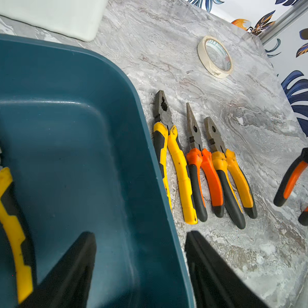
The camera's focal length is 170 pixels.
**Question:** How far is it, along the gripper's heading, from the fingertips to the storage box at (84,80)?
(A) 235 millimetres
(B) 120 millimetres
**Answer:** B

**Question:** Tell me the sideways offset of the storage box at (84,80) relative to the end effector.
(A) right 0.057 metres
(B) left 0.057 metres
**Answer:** B

